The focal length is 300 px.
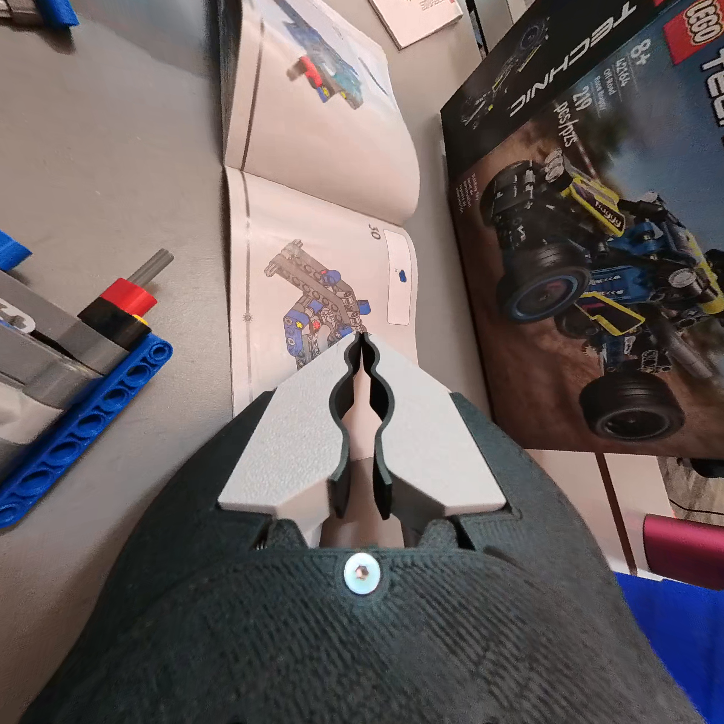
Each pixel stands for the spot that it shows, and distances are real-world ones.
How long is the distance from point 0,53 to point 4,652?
0.174 meters

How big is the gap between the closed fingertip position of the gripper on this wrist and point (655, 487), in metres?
0.454

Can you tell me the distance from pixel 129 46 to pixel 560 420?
0.261 meters

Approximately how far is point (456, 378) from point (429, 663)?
0.549 ft

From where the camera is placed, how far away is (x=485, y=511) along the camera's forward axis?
64 millimetres

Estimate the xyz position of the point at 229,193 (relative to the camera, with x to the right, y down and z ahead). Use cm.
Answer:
(-5.5, -7.1, 12.7)

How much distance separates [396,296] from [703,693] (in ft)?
0.783

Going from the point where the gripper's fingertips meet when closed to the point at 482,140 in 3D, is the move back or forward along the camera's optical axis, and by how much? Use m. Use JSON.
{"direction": "forward", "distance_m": 0.048}

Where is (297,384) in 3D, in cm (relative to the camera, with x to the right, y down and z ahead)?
(-2.1, 0.7, 9.8)

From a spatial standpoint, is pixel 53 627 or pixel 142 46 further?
pixel 142 46

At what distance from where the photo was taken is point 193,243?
0.392 ft

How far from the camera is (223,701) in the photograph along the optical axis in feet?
0.124

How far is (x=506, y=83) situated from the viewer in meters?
0.188

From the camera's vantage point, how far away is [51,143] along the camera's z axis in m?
0.099

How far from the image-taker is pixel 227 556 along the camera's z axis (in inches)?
2.17

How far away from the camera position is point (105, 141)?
0.108 metres

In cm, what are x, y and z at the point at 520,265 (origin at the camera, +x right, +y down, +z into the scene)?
(9.6, -5.8, 18.4)

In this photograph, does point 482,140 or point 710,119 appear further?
point 482,140

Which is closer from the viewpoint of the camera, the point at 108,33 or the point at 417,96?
the point at 108,33

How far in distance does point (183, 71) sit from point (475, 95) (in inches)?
7.14

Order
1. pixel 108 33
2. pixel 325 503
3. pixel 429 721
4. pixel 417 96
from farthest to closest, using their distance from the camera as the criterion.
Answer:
pixel 417 96
pixel 108 33
pixel 325 503
pixel 429 721

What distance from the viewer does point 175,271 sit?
115mm

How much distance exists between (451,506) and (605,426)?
14.0cm

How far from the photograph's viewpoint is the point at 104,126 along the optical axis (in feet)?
0.357

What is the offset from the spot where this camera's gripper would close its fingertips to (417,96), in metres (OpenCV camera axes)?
(0.041, -0.182, 0.073)

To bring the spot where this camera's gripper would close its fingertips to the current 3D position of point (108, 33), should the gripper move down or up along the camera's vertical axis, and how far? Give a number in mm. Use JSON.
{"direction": "up", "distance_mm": 109}

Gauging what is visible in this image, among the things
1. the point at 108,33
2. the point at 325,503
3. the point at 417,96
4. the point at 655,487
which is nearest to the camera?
the point at 325,503
